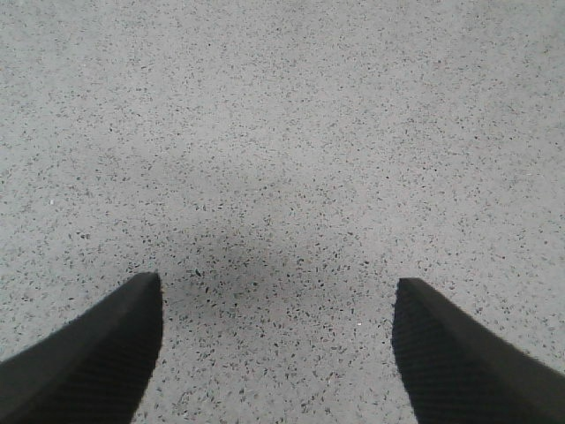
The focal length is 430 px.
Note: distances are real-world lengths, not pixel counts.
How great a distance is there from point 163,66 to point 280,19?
0.402 ft

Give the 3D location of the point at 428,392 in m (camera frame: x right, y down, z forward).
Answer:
(0.033, 0.042, 0.096)

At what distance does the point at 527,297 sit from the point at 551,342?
0.032 metres

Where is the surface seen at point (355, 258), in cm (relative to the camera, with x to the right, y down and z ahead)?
(5.4, 4.0, 31.0)

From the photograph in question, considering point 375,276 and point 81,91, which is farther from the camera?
point 81,91

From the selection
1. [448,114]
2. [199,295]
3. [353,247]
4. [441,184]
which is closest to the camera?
[199,295]

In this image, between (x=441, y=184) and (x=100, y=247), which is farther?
(x=441, y=184)

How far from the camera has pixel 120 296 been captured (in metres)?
0.097

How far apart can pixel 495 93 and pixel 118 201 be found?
1.100ft

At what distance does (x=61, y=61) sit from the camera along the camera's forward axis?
1.245 ft

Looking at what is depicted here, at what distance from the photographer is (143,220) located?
1.033ft

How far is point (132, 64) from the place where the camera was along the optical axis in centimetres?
38.3

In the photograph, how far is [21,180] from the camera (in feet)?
1.062

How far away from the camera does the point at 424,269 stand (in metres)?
0.310

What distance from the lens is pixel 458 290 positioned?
0.305m

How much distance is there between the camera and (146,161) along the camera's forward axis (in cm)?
33.8

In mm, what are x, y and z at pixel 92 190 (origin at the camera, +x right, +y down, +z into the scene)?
(-139, -8, 324)

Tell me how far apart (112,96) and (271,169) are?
149mm

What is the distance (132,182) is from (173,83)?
0.331 ft

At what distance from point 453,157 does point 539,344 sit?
15.0 centimetres

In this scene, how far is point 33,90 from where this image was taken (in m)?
0.363

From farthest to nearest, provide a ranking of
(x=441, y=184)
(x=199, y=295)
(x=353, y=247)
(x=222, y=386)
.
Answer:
(x=441, y=184) → (x=353, y=247) → (x=199, y=295) → (x=222, y=386)

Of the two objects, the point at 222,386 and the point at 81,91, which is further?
the point at 81,91
